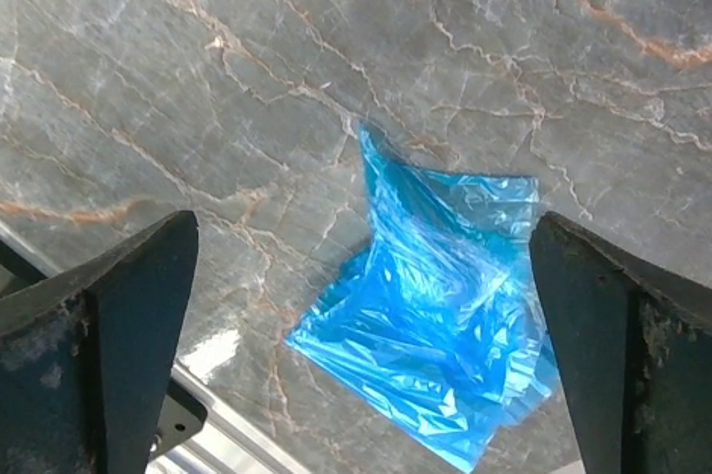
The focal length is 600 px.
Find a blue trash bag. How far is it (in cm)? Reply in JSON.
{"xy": [427, 324], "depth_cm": 27.0}
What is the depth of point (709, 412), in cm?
7.4
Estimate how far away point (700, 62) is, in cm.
23.6
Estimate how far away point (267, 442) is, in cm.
35.4
